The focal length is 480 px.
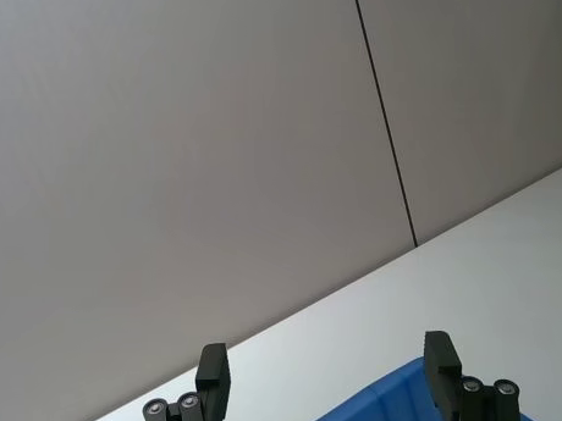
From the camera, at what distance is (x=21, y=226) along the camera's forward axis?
447 mm

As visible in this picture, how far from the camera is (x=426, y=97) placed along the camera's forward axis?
61.8 cm

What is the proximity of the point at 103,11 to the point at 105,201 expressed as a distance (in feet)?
0.590

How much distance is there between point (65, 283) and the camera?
471mm

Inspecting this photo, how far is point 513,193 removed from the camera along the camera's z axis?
71.7 centimetres

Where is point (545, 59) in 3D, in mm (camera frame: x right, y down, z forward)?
(396, -226, 691)

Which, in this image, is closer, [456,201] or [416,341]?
[416,341]

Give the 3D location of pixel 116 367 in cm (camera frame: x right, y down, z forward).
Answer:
(-16.8, 16.1, 50.5)

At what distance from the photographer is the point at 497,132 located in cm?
68.1

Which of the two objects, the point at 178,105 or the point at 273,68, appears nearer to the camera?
the point at 178,105

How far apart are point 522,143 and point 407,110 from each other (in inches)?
8.81

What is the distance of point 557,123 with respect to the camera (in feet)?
2.391

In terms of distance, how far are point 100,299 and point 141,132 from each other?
0.171 meters

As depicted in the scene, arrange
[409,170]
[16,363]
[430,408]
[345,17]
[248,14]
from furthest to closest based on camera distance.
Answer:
[409,170]
[345,17]
[248,14]
[16,363]
[430,408]

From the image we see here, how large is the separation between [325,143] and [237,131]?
4.37 inches

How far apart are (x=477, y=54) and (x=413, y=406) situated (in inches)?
19.55

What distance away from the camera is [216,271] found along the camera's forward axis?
537mm

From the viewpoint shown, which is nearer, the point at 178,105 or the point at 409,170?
the point at 178,105

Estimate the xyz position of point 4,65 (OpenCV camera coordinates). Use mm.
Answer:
(-241, -127, 421)

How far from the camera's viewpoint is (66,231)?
1.523ft

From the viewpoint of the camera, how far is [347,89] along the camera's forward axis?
0.570 meters

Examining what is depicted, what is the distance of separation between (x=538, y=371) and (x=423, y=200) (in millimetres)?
297

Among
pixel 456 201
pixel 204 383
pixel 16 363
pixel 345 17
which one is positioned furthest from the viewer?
pixel 456 201
